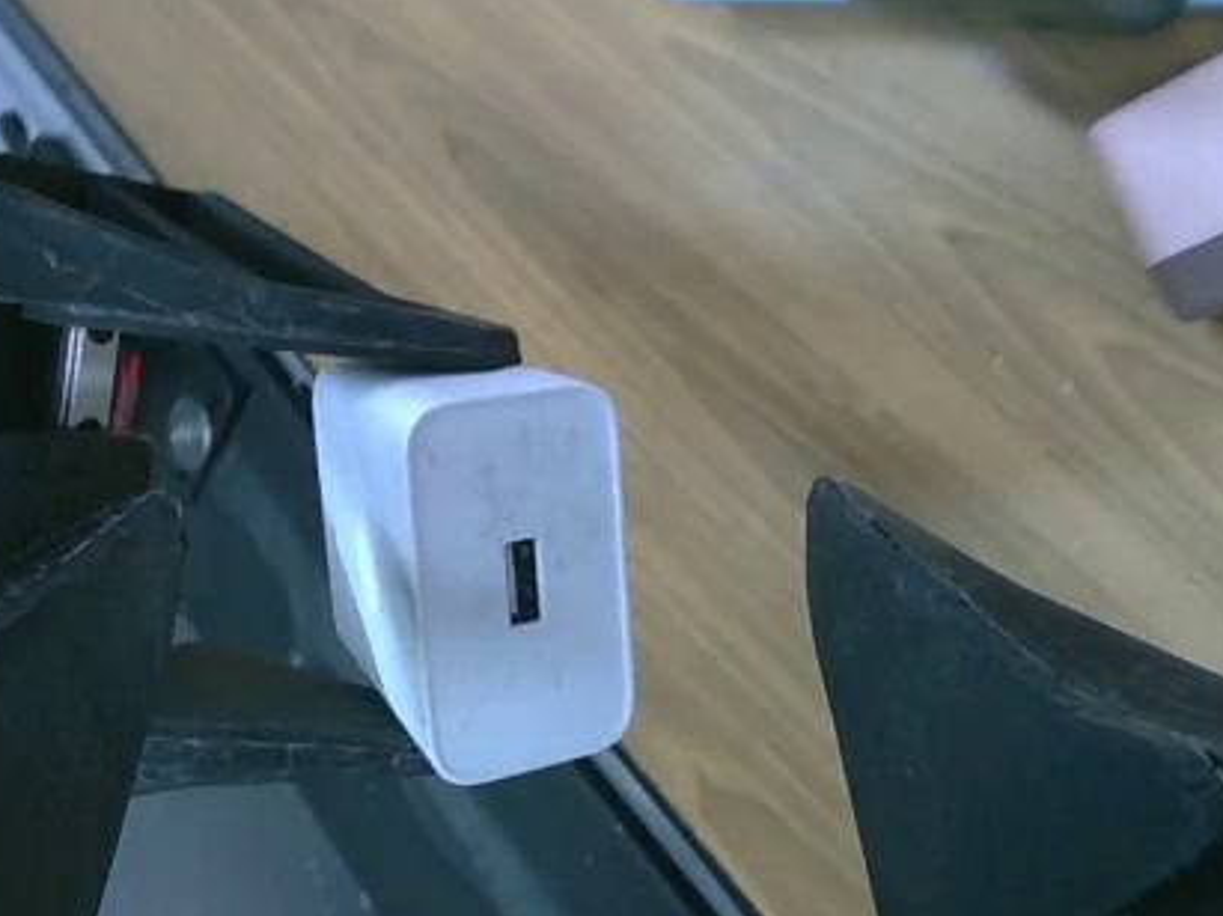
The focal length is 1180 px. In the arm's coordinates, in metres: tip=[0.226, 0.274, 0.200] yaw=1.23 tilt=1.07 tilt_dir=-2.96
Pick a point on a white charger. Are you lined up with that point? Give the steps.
White charger: at (471, 486)
Going straight down, the gripper lands at: (566, 499)
Gap right in the picture ≈ -0.008 m
Gap up in the picture ≈ 0.002 m
Picture right, in the arm's axes = (cos(yaw), sin(yaw)) = (cos(1.23), sin(1.23)) = (0.334, 0.942)
Picture up, in the arm's axes = (-sin(yaw), cos(yaw)) = (-0.942, 0.334)
Move = gap right × picture right + gap up × picture up = -0.008 × (0.334, 0.942) + 0.002 × (-0.942, 0.334) = (-0.005, -0.007) m
New position = tip + move = (0.226, 0.274) + (-0.005, -0.007) = (0.221, 0.267) m
Distance to move = √((-0.005)² + (-0.007)²) = 0.009 m
Lined up (within 0.02 m)? 0.009 < 0.02, so yes
